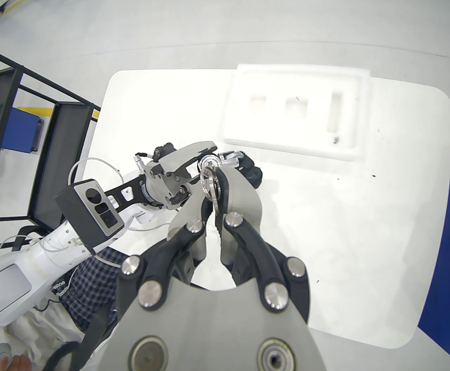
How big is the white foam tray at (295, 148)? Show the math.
Physical size ≈ 31.6 cm
Opposite edges: (229, 102), (366, 116)
Apparent size = sqrt((366 - 229)^2 + (116 - 102)^2) = 138 px
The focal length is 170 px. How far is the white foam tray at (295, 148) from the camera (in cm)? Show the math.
Distance = focal length * physical size / apparent size = 170 * 31.6 / 138 = 38.9 cm
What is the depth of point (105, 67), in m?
1.554
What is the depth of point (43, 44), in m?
2.026
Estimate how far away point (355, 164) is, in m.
0.370
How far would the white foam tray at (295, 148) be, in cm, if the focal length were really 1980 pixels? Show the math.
Distance = focal length * physical size / apparent size = 1980 * 31.6 / 138 = 453.4 cm
